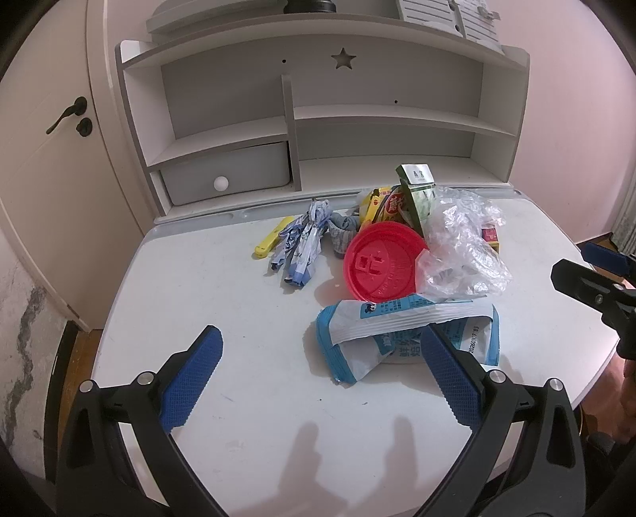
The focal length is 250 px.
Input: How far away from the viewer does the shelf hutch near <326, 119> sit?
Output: 32.3 cm
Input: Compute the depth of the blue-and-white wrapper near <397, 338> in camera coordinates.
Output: 16.9 cm
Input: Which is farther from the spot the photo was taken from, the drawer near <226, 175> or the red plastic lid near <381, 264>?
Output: the drawer
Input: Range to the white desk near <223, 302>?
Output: 24.5 cm
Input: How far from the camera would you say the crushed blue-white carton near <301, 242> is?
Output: 26.7 cm
